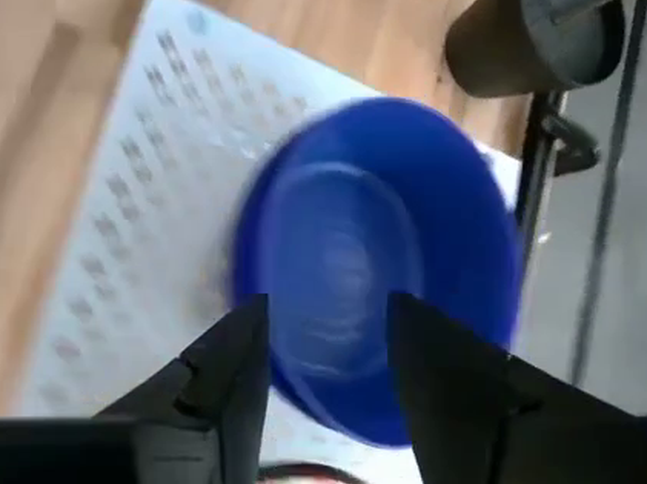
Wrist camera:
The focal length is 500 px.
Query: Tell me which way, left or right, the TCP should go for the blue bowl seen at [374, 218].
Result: Right
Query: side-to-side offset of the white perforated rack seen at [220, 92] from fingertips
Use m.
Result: Left: 0.039 metres
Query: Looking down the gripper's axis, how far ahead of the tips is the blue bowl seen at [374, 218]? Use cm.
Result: 12.0 centimetres
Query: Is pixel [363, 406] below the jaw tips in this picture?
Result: Yes
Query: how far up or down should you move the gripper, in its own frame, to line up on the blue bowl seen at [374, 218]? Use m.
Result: Down: 0.021 metres
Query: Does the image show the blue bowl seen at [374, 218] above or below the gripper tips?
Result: Above
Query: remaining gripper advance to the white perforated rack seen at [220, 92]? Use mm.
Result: 128 millimetres
